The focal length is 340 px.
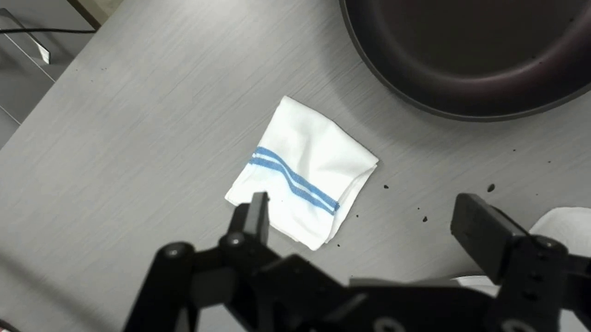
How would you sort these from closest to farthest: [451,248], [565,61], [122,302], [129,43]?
[565,61], [129,43], [451,248], [122,302]

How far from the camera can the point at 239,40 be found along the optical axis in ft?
1.327

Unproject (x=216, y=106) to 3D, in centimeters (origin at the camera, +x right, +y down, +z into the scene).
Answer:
(-10.3, -7.7, 43.6)

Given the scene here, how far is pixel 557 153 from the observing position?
409mm

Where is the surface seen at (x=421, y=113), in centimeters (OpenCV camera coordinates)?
(15.1, -6.5, 41.1)

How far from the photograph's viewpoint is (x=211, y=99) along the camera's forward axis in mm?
434

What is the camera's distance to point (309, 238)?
45.7 centimetres

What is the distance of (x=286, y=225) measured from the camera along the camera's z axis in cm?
45.6

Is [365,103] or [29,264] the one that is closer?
[365,103]

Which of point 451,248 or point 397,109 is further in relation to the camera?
point 451,248

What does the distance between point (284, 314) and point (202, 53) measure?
1.252ft

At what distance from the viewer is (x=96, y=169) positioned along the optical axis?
48.8 centimetres

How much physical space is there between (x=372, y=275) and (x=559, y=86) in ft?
1.086

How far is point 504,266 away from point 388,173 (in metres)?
0.322

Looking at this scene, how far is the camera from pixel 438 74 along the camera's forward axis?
37.9 cm

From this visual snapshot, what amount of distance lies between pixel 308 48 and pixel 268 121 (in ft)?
0.335

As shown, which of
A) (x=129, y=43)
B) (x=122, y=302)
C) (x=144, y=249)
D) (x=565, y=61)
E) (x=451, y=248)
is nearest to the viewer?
(x=565, y=61)

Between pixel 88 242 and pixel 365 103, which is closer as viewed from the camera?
pixel 365 103

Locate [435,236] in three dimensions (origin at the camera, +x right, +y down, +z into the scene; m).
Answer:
(0.192, 0.097, 0.468)

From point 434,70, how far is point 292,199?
0.228 meters

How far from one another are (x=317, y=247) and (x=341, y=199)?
3.08 inches

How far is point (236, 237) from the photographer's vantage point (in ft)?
0.369

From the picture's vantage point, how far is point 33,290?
59.5 centimetres
